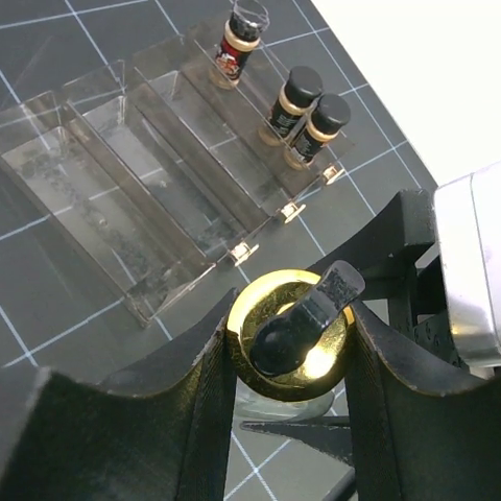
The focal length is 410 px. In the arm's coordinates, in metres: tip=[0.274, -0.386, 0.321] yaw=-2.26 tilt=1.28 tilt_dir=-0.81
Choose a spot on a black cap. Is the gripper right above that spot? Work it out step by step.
Black cap: pixel (332, 114)
Spot straight below the gripper: (290, 302)
Offset right in the image ≈ 0.122 m
Offset up in the image ≈ 0.267 m
Image right, in the arm's axes = (cos(yaw), sin(yaw)) = (cos(-2.26), sin(-2.26)) = (-0.636, -0.772)
Image up, in the arm's axes = (-sin(yaw), cos(yaw)) = (0.772, -0.636)
Move = offset right × image right + offset up × image up = 0.122 × (-0.636, -0.772) + 0.267 × (0.772, -0.636) = (0.129, -0.264) m
Goal = tip + move = (0.274, -0.386) + (0.129, -0.264) = (0.403, -0.650) m
Length of the move = √(0.129² + (-0.264)²) = 0.294 m
Lined up (within 0.02 m)? 0.294 ≥ 0.02, so no
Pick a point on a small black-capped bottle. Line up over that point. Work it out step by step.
Small black-capped bottle: pixel (302, 88)
Spot straight below the gripper: (290, 302)
Offset right in the image ≈ 0.085 m
Offset up in the image ≈ 0.290 m
Image right, in the arm's axes = (cos(yaw), sin(yaw)) = (cos(-2.26), sin(-2.26)) = (-0.636, -0.772)
Image up, in the arm's axes = (-sin(yaw), cos(yaw)) = (0.772, -0.636)
Move = offset right × image right + offset up × image up = 0.085 × (-0.636, -0.772) + 0.290 × (0.772, -0.636) = (0.170, -0.250) m
Goal = tip + move = (0.274, -0.386) + (0.170, -0.250) = (0.444, -0.636) m
Length of the move = √(0.170² + (-0.250)²) = 0.302 m
Lined up already (within 0.02 m)? 0.302 ≥ 0.02, so no
